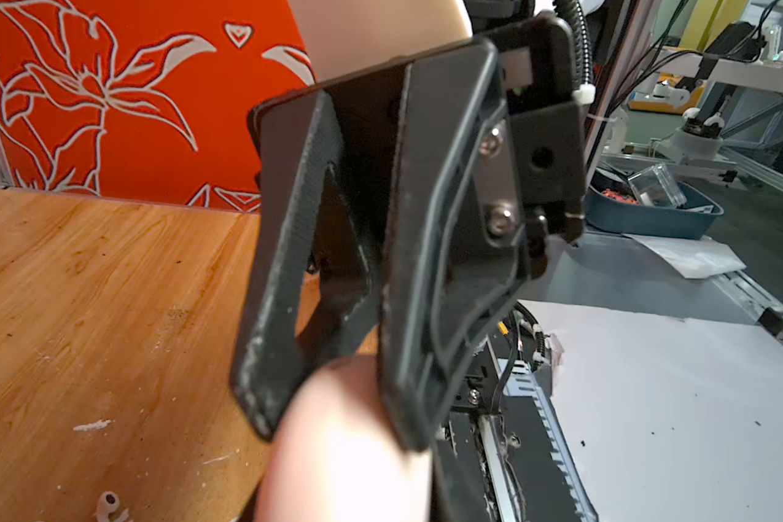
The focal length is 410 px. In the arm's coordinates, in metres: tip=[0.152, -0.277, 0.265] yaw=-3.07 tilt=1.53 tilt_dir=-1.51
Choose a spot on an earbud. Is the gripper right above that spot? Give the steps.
Earbud: pixel (107, 505)
Where the gripper would land: (358, 461)
Offset right in the image ~ -0.169 m
Offset up in the image ~ 0.115 m (measured parallel to the ground, though from here the point appears below the landing spot)
Image right, in the arm's axes = (cos(yaw), sin(yaw)) = (cos(-3.07), sin(-3.07)) = (-0.997, -0.072)
Image up, in the arm's axes = (-sin(yaw), cos(yaw)) = (0.072, -0.997)
Move = offset right * image right + offset up * image up = -0.169 * (-0.997, -0.072) + 0.115 * (0.072, -0.997) = (0.177, -0.102) m
Target = tip + move = (0.152, -0.277) + (0.177, -0.102) = (0.329, -0.379) m
Length of the move = sqrt(0.177**2 + (-0.102)**2) = 0.204 m
Lined up (within 0.02 m)? 0.204 >= 0.02, so no
